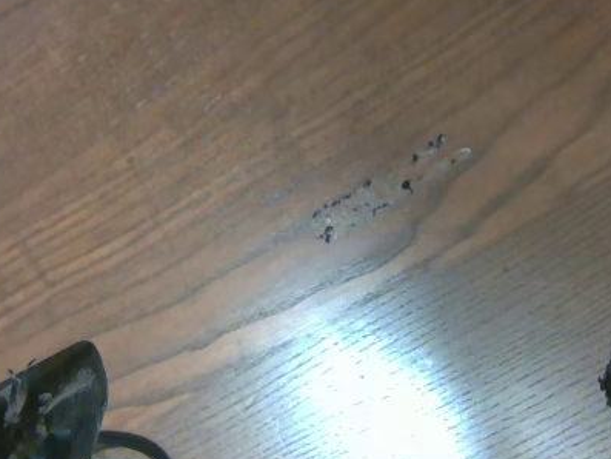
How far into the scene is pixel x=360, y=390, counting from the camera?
about 25.5cm
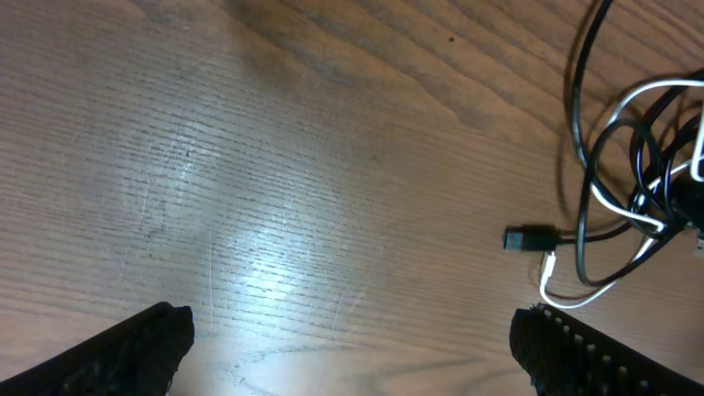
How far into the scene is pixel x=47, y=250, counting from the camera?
about 19.2cm
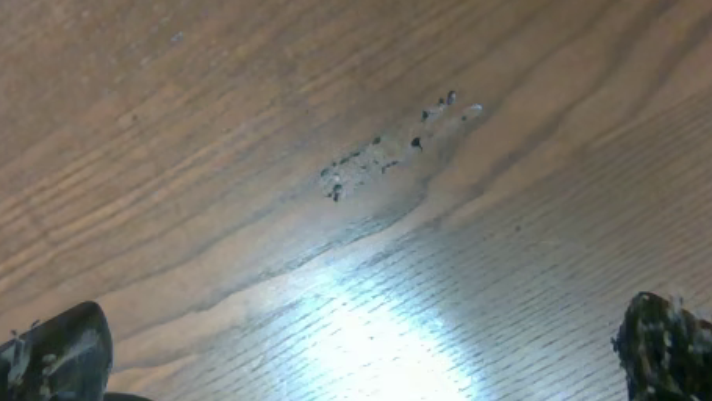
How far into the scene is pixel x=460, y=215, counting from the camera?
about 24.0cm
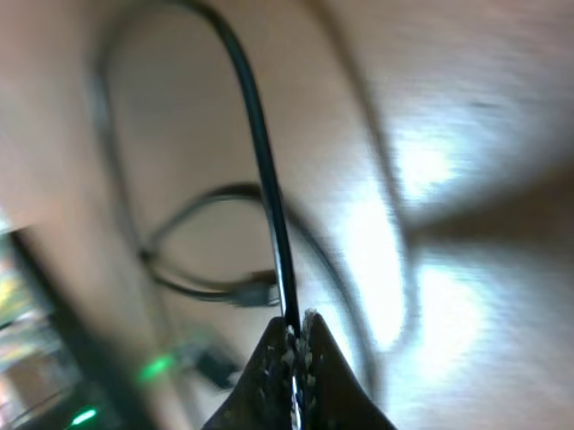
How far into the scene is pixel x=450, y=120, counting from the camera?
about 9.0cm
